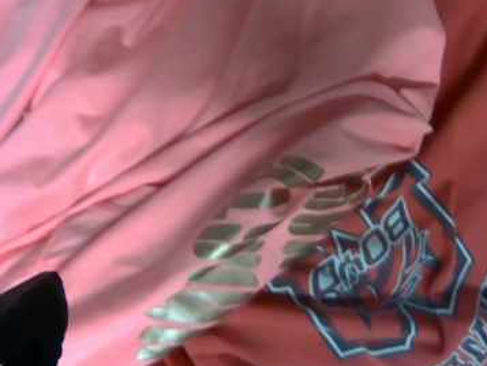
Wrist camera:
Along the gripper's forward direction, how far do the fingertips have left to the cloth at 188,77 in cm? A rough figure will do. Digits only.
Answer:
21
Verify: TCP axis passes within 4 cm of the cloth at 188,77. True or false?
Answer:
false
